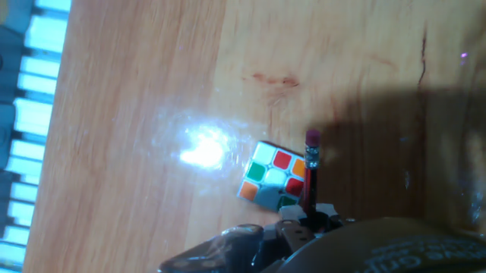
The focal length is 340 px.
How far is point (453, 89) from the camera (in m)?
0.370
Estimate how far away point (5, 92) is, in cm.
35.9
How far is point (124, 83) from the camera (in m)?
0.371
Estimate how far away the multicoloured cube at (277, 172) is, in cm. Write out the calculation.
Real size ≈ 5.5 cm
Endpoints: (264, 206), (286, 151)
Size in pixels = sqrt((286 - 264)^2 + (206 - 151)^2) = 59 px
Distance from the camera = focal length * real size / size in pixels = 340 * 5.5 / 59 = 31.7 cm
